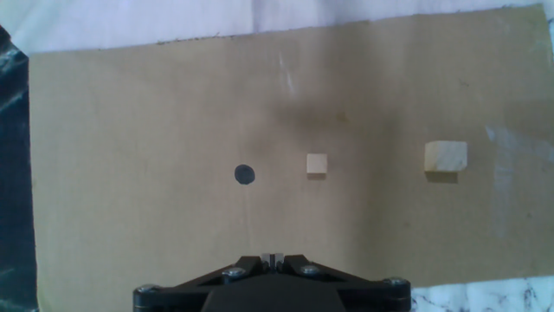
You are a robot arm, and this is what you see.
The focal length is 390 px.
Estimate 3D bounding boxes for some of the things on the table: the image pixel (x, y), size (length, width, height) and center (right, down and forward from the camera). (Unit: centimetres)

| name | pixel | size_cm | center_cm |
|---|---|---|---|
| wooden cube | [440, 156] | [3.2, 3.1, 3.3] | [17.3, 0.2, 40.5] |

